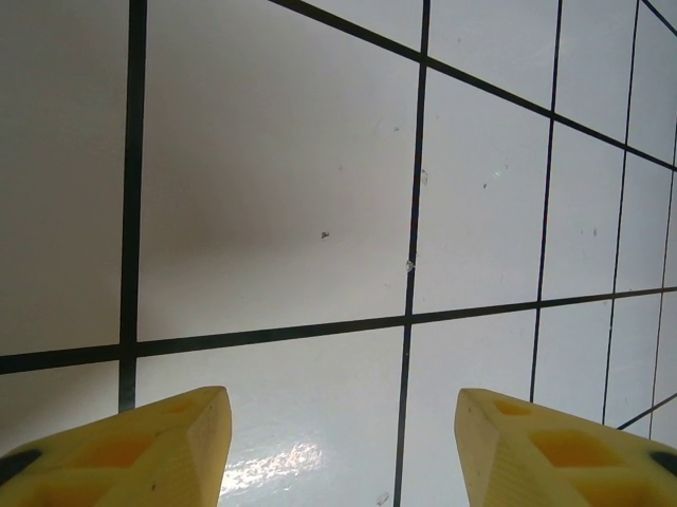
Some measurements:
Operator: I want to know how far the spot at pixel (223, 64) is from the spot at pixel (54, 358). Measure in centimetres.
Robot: 9
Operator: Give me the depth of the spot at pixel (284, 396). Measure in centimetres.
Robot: 13
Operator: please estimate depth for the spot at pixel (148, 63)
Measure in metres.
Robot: 0.10
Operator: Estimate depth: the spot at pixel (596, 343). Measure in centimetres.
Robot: 27
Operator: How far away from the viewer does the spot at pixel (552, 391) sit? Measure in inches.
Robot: 9
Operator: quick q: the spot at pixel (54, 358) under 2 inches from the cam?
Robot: no
